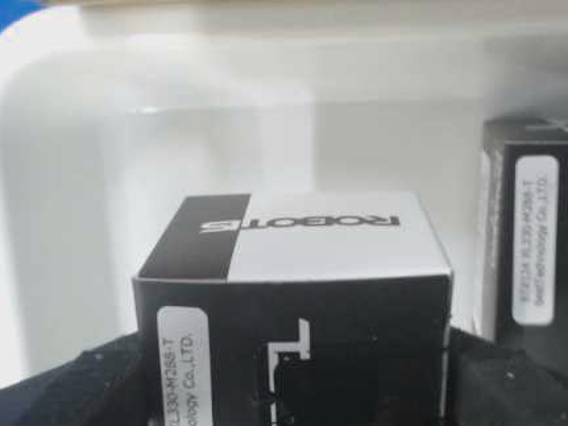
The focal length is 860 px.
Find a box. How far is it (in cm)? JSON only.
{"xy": [294, 310], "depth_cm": 12.2}
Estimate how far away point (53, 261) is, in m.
0.230
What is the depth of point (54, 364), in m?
0.236
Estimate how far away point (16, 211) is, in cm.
21.4
